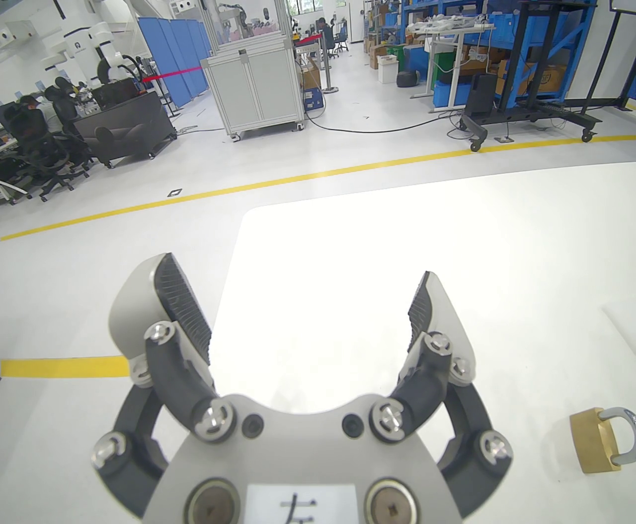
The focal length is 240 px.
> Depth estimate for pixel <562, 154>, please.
Around 158.4 centimetres
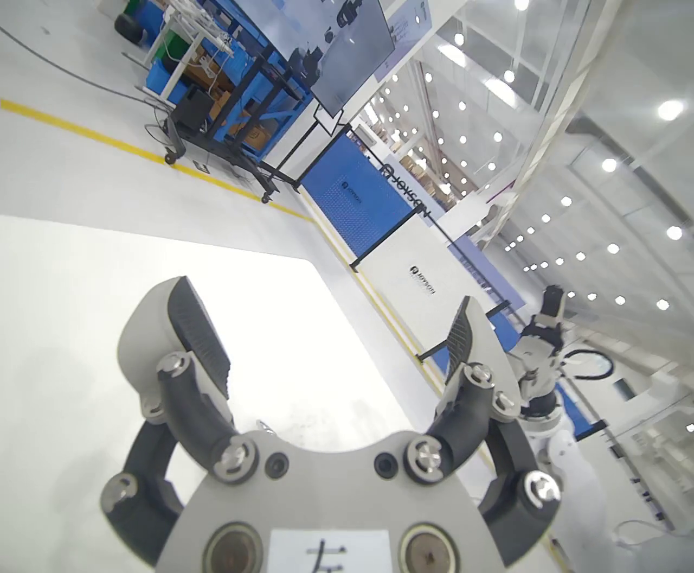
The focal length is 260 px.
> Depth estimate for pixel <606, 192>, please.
Around 363.0 centimetres
